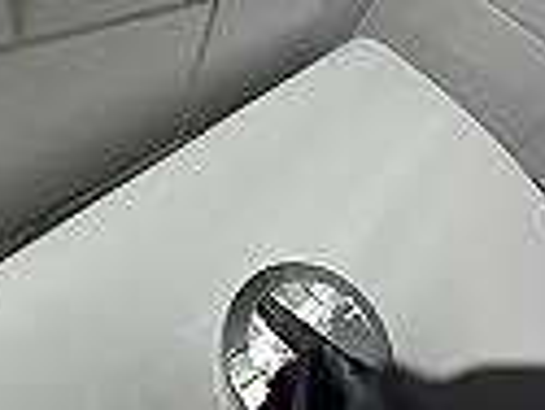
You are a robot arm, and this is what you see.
Query: From the spot at (329,67), how far is the spot at (459,281), in cm?
Result: 16.8cm
Query: Find the distance between the spot at (459,281) and the camera. Report lengths in cm.
Result: 20.3cm
Query: From the camera, how far is the spot at (329,67), in cm?
Result: 28.2cm
Query: Order the spot at (503,346) and the spot at (534,281) by distance to the camera: which is closest?
Result: the spot at (503,346)
Query: I want the one farther from the camera, the spot at (241,220) or the spot at (137,242).
Result: the spot at (241,220)
Query: Guess how far the spot at (337,220) is from the lens. Report lengths in cm.
Result: 19.7cm
Query: Next, the distance between the spot at (137,242) and the spot at (534,281). Report lengths in cm.
Result: 21.4cm
Query: What's the spatial distance between the spot at (503,346) and the spot at (337,220), in cm?
Result: 10.0cm
